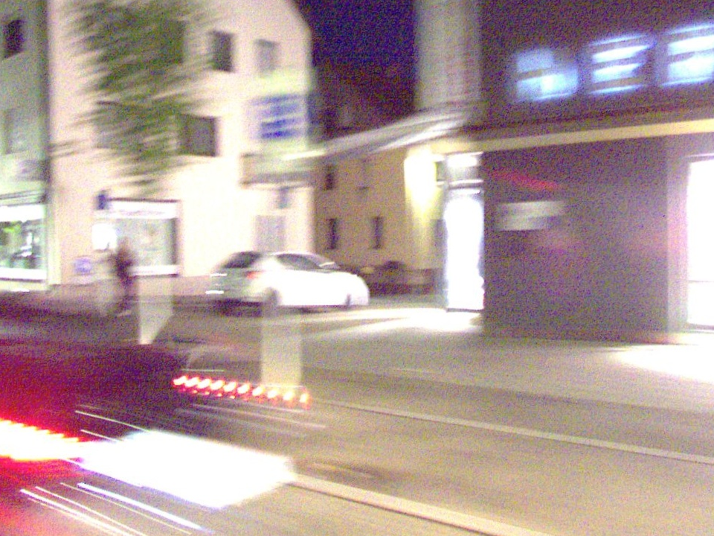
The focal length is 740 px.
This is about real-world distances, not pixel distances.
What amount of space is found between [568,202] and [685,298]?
2006 millimetres

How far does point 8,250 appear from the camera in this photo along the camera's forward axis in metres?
23.8

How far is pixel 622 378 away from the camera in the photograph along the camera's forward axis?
7989 mm

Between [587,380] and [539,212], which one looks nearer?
[587,380]

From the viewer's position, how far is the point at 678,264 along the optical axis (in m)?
10.3

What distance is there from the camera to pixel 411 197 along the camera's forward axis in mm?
32933

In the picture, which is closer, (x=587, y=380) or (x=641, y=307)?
(x=587, y=380)

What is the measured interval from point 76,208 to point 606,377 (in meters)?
17.2

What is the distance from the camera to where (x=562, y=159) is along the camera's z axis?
11.0 metres

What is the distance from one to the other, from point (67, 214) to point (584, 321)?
15.5 metres

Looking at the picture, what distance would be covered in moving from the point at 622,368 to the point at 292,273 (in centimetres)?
869

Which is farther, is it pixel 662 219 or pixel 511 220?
pixel 511 220

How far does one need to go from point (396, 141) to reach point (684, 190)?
4.69 meters

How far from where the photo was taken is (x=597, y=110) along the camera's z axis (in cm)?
1028

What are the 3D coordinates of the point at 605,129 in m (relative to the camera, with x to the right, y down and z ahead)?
(3.31, -1.80, 10.05)

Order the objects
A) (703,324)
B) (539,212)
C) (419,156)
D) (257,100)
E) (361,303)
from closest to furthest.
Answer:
(257,100) < (703,324) < (539,212) < (419,156) < (361,303)

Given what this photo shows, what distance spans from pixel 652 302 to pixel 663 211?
4.00 ft

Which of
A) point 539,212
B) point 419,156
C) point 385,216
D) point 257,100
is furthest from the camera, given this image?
point 385,216

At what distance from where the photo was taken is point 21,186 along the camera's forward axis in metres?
22.0

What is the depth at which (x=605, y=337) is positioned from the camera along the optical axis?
1079 centimetres

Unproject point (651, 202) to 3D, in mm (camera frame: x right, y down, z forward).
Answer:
(4042, -889, 10419)

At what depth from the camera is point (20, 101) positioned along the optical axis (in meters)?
21.8

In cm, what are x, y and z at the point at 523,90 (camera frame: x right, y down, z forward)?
(249, -259, 1120)
